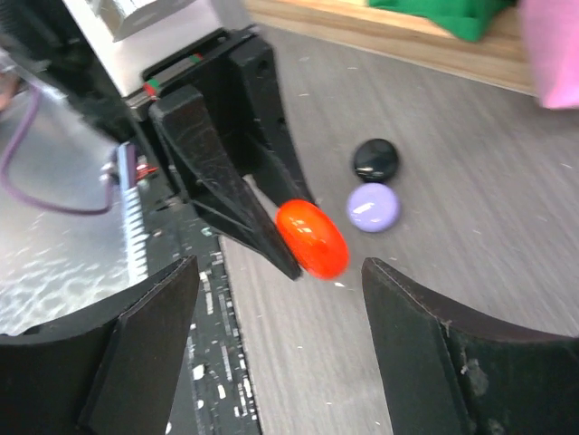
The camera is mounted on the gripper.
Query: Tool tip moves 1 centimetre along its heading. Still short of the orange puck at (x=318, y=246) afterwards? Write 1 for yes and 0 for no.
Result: 1
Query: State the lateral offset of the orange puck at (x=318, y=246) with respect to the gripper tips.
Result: Just about 0.8 inches right.
